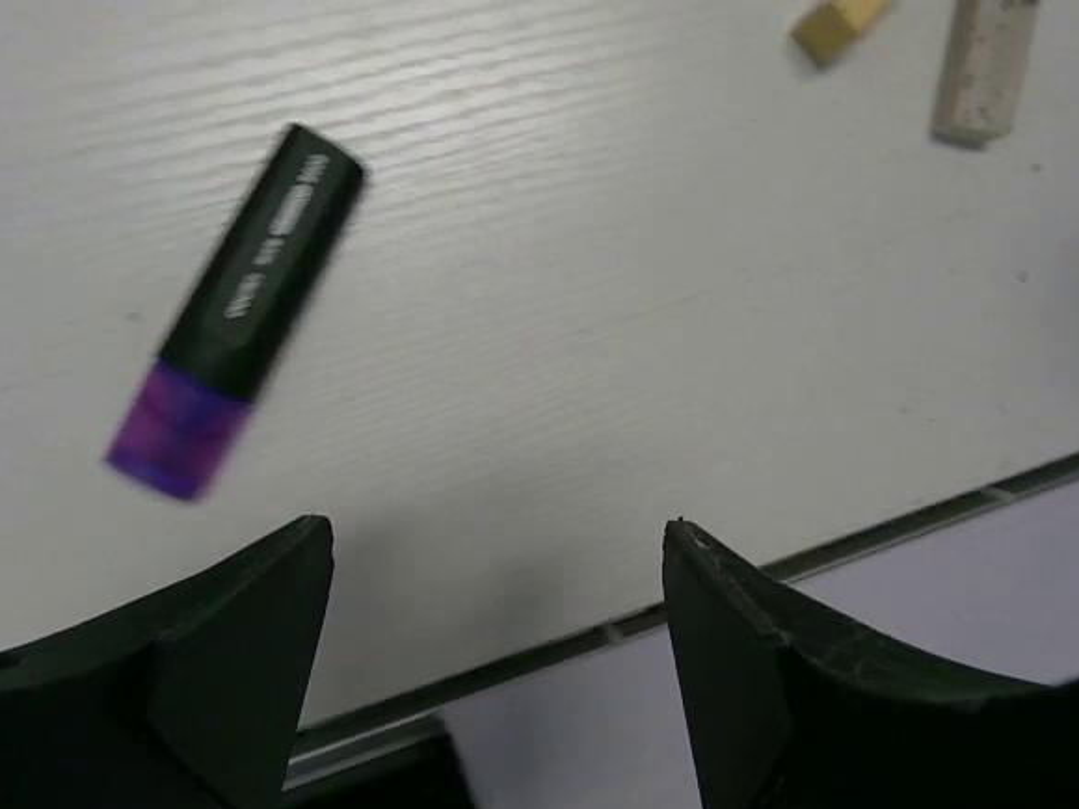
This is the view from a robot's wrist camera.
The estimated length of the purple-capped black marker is 4 inches.
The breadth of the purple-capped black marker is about 1 inch.
